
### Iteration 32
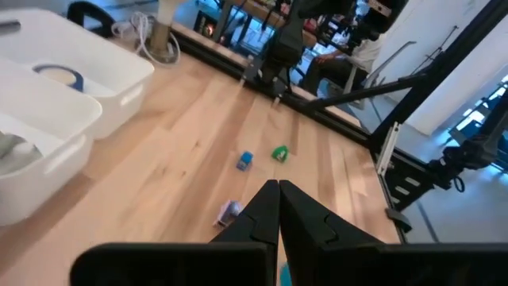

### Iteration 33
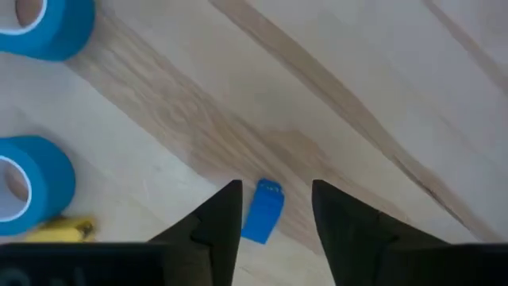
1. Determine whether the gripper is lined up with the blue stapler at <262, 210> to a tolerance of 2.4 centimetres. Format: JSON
{"estimate": false}

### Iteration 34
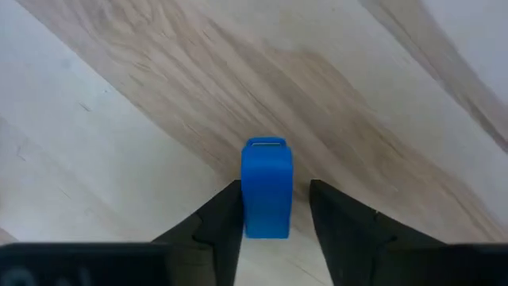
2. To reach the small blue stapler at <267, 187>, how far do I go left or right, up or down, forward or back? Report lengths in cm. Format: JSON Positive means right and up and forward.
{"right_cm": -0.6, "up_cm": 1.3, "forward_cm": -2.0}

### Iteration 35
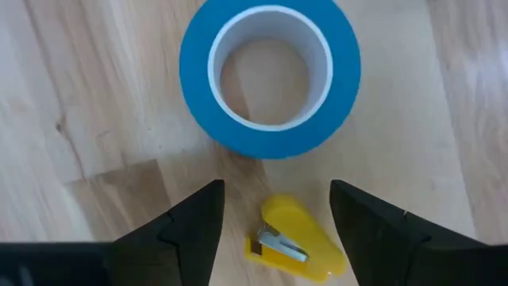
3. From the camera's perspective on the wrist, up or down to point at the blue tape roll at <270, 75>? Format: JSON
{"estimate": "up"}
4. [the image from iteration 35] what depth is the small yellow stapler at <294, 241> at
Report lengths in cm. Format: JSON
{"estimate_cm": 10.2}
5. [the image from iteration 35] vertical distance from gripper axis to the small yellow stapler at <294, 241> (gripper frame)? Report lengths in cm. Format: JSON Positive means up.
{"up_cm": -1.6}
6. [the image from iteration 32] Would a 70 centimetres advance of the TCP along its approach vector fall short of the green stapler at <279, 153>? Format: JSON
{"estimate": false}
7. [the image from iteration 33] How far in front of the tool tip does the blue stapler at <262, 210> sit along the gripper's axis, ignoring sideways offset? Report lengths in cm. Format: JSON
{"estimate_cm": 3.6}
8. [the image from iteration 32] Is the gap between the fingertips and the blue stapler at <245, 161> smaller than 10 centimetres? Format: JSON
{"estimate": false}
